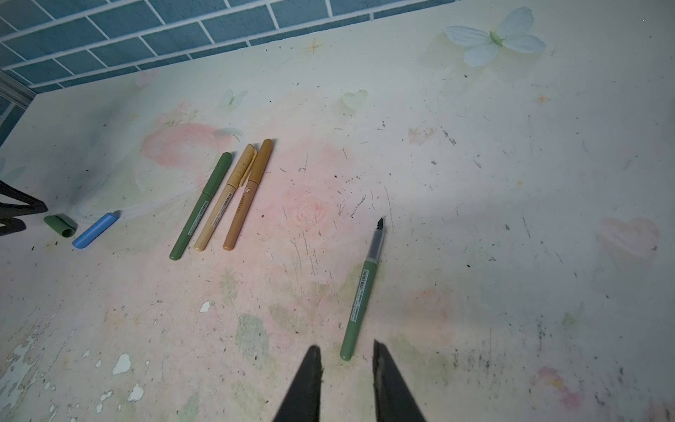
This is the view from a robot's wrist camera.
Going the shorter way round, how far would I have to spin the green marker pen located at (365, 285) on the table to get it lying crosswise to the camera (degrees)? 71
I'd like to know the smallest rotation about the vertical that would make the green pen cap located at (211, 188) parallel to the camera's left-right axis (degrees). 70
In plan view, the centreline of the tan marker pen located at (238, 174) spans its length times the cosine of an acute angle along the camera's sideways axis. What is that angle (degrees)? 67
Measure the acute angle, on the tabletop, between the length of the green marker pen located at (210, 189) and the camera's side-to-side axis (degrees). 70
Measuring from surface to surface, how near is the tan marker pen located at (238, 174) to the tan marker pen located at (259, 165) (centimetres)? 1.0
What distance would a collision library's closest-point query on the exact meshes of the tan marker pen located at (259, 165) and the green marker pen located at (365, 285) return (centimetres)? 14.8
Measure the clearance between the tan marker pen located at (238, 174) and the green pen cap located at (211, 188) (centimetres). 1.7
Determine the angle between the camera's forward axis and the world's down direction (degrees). 29
